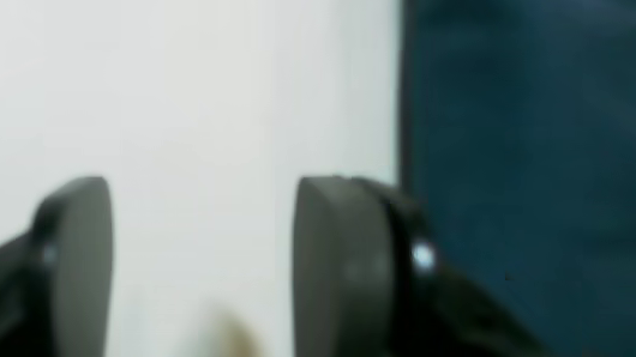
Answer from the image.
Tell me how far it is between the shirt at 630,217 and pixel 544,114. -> About 54 mm.
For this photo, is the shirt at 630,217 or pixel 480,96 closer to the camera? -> Pixel 480,96.
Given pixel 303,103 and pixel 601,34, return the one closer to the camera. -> Pixel 303,103.
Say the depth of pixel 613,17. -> About 258 mm.
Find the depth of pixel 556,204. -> About 224 mm.
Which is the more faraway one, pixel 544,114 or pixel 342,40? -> Pixel 544,114.
